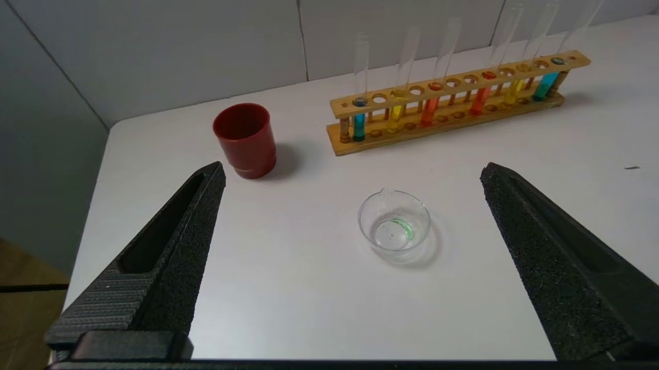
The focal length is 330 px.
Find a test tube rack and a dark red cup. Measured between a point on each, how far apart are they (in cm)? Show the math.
Test tube rack: pixel (451, 117), depth ≈ 54.8 cm
Dark red cup: pixel (241, 125), depth ≈ 51.5 cm
Difference across the image ≈ 34.0 cm
Depth difference = 54.8 - 51.5 = 3.3 cm
Straight-line distance = √(difference across the image² + depth difference²) = √(34.0² + 3.3²) = 34.2 cm
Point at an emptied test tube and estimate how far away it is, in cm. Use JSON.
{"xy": [435, 85], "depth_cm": 48.9}
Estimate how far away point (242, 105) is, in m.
0.487
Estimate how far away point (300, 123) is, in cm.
58.2
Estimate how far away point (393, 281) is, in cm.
40.0
